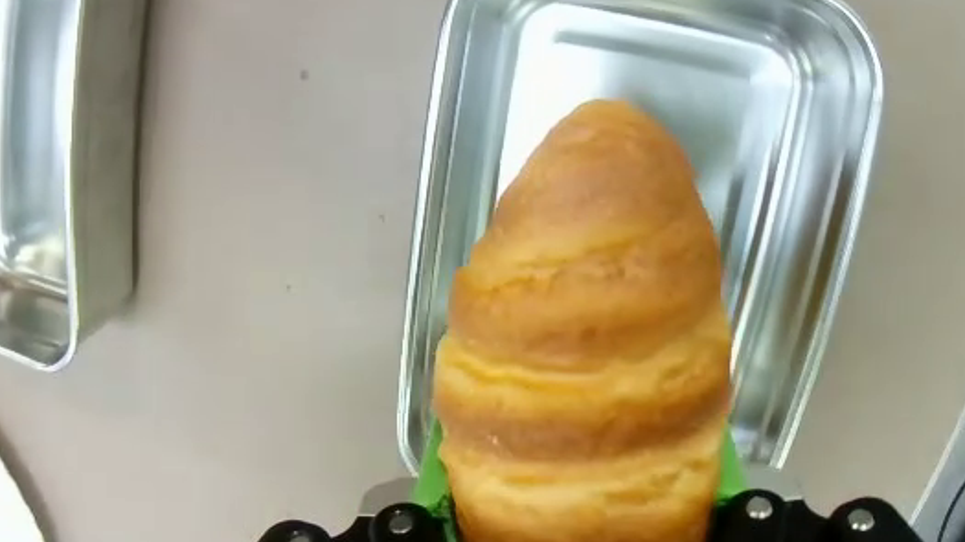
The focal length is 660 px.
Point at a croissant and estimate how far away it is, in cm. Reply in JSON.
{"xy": [585, 375], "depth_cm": 10.1}
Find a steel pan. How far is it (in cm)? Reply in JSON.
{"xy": [438, 164], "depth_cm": 19.0}
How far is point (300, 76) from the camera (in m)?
0.235
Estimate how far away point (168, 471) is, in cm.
29.4
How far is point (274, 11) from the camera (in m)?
0.229
